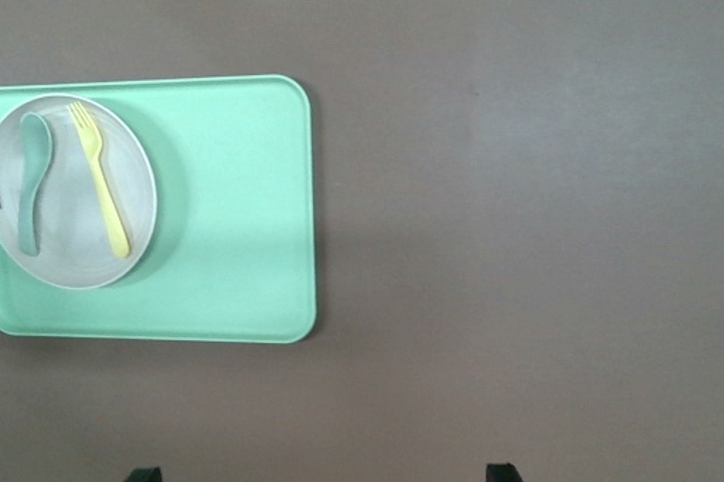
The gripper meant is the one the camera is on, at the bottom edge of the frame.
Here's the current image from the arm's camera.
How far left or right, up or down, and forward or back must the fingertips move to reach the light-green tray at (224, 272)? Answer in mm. Left: 130 mm, up: 13 mm, forward: 418 mm
